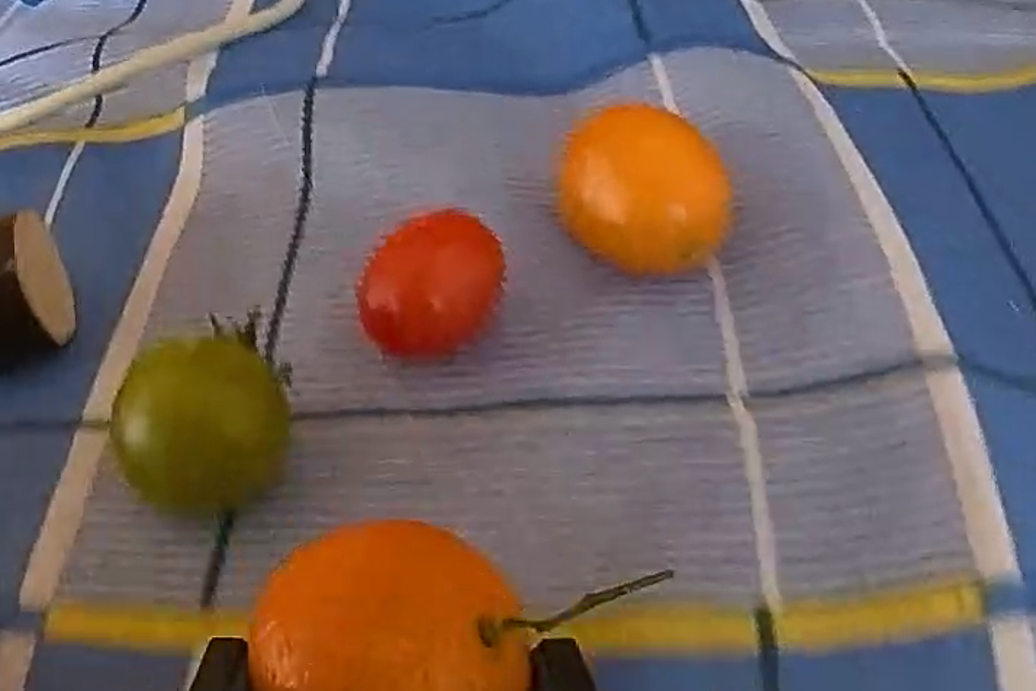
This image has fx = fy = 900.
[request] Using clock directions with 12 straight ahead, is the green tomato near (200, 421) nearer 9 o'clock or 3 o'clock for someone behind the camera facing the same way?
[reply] 9 o'clock
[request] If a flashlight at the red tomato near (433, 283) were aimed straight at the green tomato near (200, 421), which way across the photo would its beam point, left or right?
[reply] left
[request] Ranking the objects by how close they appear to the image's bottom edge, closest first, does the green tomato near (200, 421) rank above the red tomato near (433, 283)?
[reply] yes
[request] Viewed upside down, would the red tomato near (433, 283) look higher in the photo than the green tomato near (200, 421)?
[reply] no
